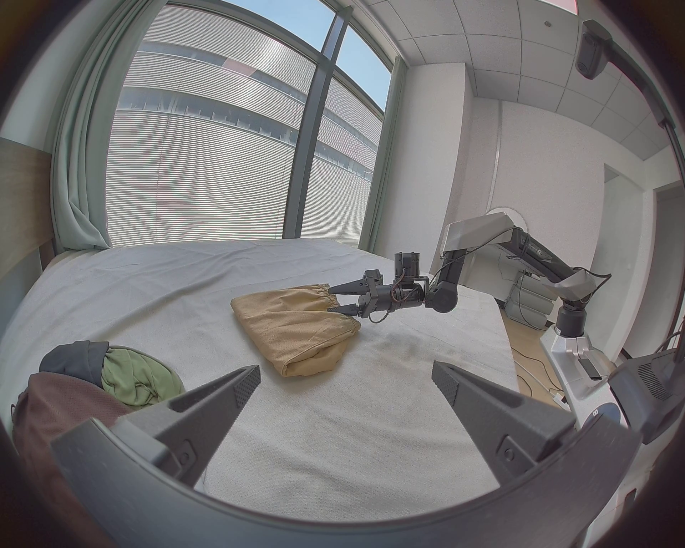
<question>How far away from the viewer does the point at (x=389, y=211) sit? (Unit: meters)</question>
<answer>Around 2.071 meters.</answer>
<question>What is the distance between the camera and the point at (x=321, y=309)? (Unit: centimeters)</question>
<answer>Around 41.8 centimeters.</answer>
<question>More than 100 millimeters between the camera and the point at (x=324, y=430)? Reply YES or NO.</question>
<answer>YES.</answer>
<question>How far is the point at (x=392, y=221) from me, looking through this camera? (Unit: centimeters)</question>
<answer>Around 207.5 centimeters.</answer>
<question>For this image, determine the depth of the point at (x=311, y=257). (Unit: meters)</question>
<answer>Around 0.978 meters.</answer>
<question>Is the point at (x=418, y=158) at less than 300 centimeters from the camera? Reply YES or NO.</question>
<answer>YES.</answer>
